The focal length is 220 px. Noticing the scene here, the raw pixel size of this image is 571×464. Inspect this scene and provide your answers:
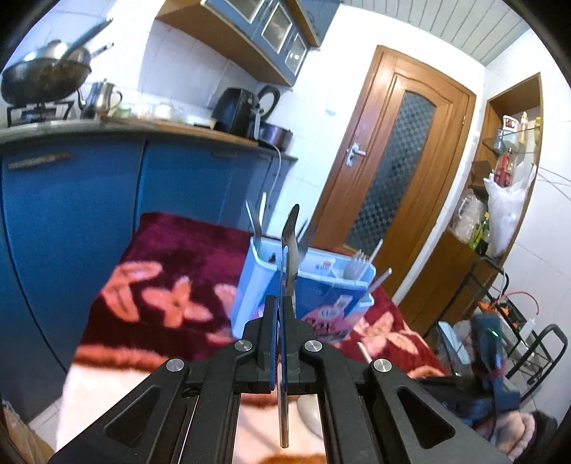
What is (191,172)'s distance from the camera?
65.1 centimetres

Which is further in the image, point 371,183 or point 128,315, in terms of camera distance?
point 371,183

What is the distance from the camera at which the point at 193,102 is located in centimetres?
100.5

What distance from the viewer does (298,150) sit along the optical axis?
1515 mm

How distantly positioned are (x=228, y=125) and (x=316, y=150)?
704 mm

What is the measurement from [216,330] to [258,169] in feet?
3.235

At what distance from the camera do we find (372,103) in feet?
3.975

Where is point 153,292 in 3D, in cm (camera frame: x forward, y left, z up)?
(26.8, 17.9, -6.8)

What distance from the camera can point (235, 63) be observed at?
1.065 metres

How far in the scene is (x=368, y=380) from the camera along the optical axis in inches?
2.48

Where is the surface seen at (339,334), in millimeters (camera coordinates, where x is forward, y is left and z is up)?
(304, -88, -136)

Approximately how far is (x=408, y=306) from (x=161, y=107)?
1807 millimetres

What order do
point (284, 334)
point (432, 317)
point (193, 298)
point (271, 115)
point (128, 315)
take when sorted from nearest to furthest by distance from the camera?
point (284, 334) → point (128, 315) → point (193, 298) → point (432, 317) → point (271, 115)

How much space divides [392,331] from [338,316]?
0.226 metres

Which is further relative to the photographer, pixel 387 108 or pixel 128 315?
pixel 387 108

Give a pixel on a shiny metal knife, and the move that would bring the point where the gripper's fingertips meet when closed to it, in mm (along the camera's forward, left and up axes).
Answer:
(290, 250), offset (3, -6, 31)

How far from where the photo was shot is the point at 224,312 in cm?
29.7

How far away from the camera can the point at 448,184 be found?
3.939ft
